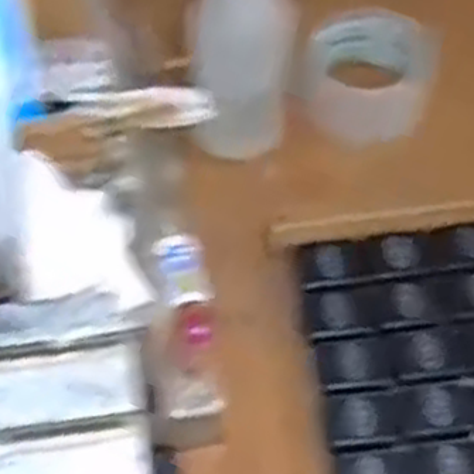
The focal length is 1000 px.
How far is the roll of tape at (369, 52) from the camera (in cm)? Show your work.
Opposite edges: (303, 73), (435, 73)
Physical size ≈ 9.6 cm
Apparent size = 435 − 303 = 132 px
Depth = focal length × physical size / apparent size = 1000 × 9.6 / 132 = 72.7 cm
